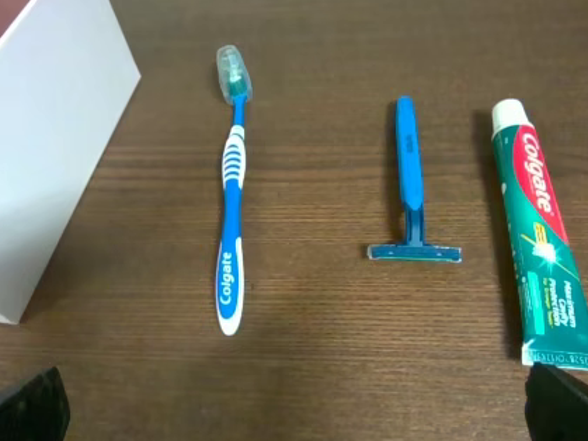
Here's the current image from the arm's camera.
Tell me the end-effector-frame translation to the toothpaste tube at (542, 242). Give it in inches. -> 4.6 in to the right, 0.8 in down and 4.4 in forward
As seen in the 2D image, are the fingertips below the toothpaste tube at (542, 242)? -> Yes
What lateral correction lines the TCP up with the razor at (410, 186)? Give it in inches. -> 2.4 in to the right
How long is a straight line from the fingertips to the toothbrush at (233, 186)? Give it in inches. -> 6.5 in
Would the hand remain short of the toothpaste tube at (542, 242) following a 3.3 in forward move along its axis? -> Yes
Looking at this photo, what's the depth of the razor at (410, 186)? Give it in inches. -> 9.0 in
